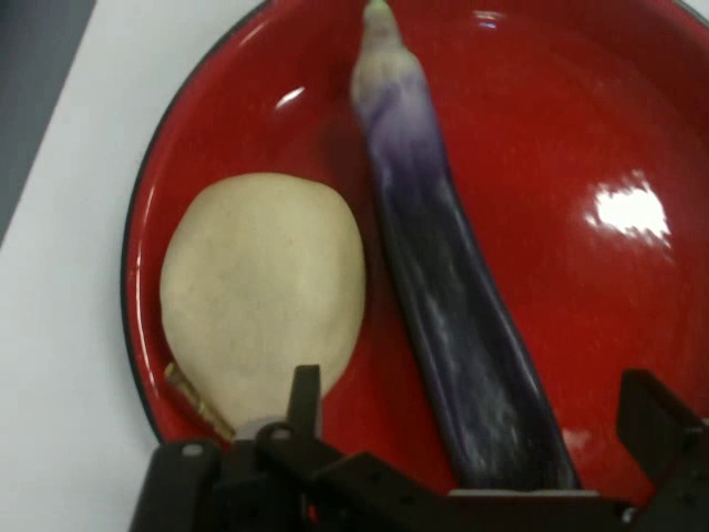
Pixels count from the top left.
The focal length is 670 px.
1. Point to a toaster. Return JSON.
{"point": null}
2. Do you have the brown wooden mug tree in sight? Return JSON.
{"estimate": false}
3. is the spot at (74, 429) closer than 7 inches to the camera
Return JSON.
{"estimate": false}
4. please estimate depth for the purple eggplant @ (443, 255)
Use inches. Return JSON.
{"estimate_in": 9.7}
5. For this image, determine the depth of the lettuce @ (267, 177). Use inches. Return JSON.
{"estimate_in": null}
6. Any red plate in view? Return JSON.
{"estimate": true}
